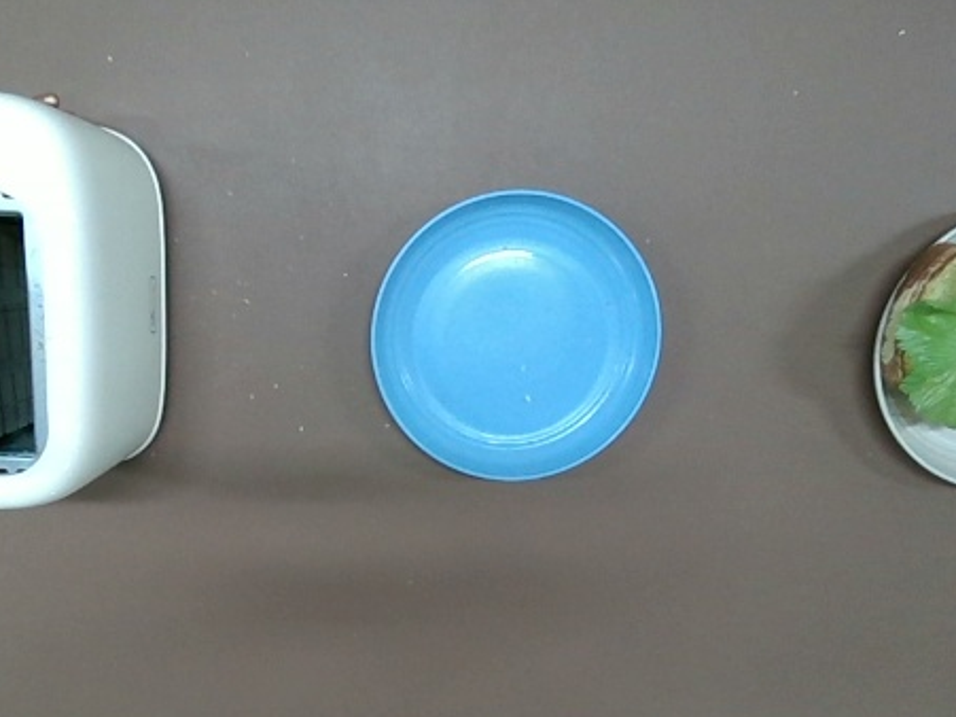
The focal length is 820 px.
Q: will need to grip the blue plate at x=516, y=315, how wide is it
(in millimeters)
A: 199 millimetres
